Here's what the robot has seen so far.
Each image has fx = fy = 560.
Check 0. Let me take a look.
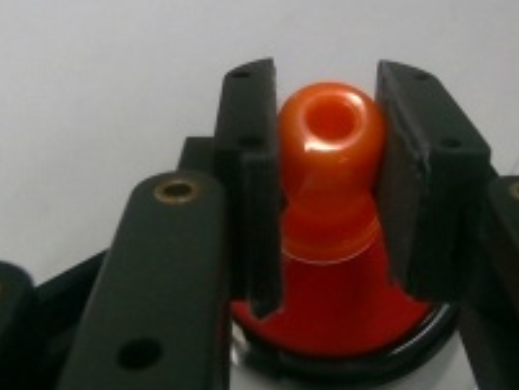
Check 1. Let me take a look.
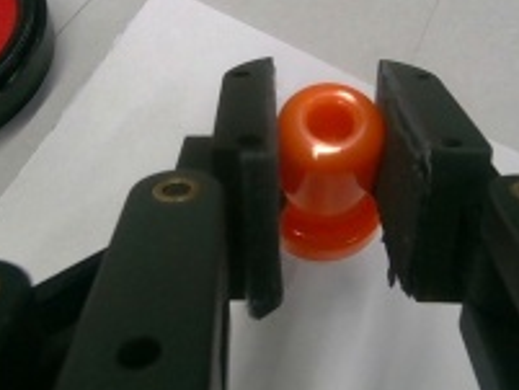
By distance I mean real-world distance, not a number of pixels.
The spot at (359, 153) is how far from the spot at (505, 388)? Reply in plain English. Straight line: 4 cm.
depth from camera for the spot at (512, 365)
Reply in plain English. The depth is 7 cm.
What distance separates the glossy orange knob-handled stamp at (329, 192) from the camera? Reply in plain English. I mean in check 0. About 10 cm.
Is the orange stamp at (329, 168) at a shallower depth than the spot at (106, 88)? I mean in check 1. yes
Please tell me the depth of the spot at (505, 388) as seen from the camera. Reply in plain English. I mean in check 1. It's about 7 cm away.
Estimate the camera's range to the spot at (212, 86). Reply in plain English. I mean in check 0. Roughly 17 cm.
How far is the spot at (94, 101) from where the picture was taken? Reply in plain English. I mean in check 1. Roughly 14 cm.
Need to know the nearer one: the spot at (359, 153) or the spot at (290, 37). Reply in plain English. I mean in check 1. I'd say the spot at (359, 153).
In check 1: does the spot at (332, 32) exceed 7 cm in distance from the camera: yes
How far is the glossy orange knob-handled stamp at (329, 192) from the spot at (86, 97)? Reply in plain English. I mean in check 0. Roughly 10 cm in a straight line.
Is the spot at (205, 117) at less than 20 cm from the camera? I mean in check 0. yes
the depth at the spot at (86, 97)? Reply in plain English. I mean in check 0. It's 17 cm away.
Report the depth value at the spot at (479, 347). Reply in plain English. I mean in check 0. The depth is 8 cm.
